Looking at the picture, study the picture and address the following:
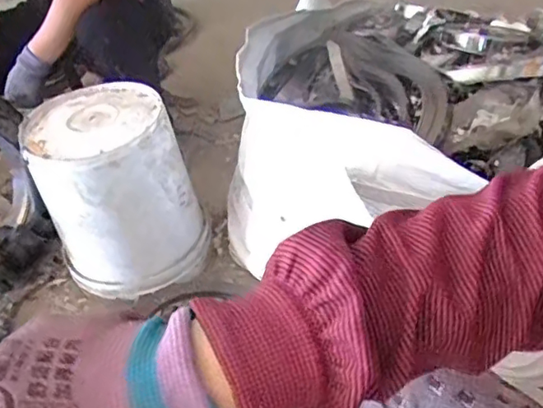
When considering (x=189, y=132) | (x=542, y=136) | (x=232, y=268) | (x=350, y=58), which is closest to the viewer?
(x=542, y=136)

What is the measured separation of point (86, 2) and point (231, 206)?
0.536 m

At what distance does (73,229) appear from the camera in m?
1.060

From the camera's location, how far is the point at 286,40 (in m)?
1.224

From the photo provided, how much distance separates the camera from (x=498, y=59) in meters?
0.917

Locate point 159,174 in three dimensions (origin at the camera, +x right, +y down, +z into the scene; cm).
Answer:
(-20.5, -5.3, 101.3)

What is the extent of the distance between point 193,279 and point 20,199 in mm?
475

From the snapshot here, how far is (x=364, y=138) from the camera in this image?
0.708m

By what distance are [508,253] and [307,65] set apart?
2.849 feet

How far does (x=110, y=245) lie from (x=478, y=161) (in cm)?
67.4

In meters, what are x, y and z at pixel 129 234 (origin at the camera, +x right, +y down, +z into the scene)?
(-0.266, 0.058, 1.042)

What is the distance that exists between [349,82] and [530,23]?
1.583ft

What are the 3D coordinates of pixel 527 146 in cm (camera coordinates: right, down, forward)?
(39.8, -9.0, 86.2)

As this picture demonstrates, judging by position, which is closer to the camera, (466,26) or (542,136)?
(542,136)

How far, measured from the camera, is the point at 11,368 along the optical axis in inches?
8.46

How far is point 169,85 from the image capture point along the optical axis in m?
2.071

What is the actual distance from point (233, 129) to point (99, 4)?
54.3cm

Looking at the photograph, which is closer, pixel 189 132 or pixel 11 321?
pixel 11 321

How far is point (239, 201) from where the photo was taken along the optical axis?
3.840 ft

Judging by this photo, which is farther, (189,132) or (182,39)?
(182,39)

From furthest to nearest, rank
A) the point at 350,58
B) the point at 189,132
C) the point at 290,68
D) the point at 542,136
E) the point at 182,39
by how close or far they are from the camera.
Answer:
the point at 182,39 → the point at 189,132 → the point at 290,68 → the point at 350,58 → the point at 542,136

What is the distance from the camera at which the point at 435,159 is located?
68.6cm

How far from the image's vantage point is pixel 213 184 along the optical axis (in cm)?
144.9
